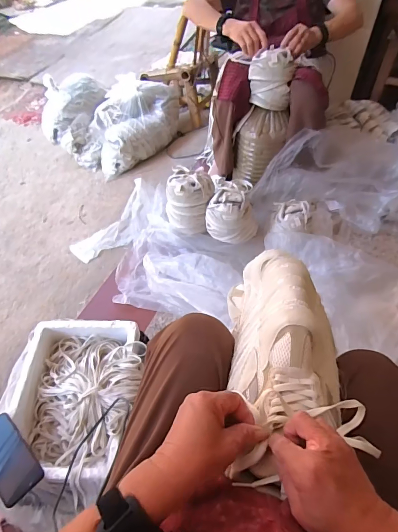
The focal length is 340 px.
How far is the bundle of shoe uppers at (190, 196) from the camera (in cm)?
113.4
